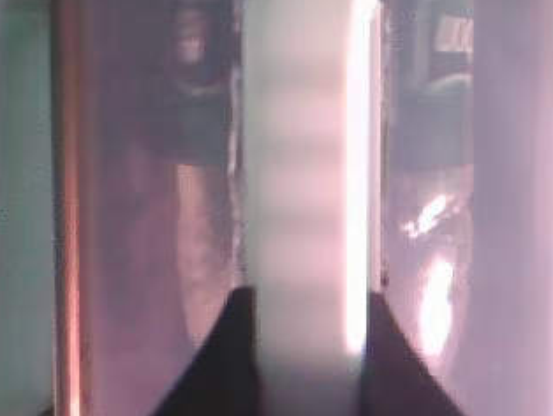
What is the direct line distance between the white bar handle near <309, 156> and the point at <41, 141>? A rough figure will do.
13 centimeters
Tell me whether the point at <22, 349> is closer to the camera than the white bar handle near <309, 156>. True or false?
false
If I drew a straight line from the point at <222, 381> to the point at <48, 388>, how long would it be? A rough figure will do.
14 centimeters
From the point at <2, 215>, how far is the point at <37, 335>? A rough figure will do.
3 centimeters
Looking at this photo, is the point at <37, 335> or the point at <222, 381> farther from where the picture was taken?
the point at <37, 335>
Could you estimate how far the point at <13, 73> is from the camera? A rough figure will do.
21 centimeters
For this image, determine the depth of the point at <2, 215>. A rough figure will do.
21 centimeters
Please verify whether the lens is less than 10 centimeters from the point at <48, 388>. True or false?
false
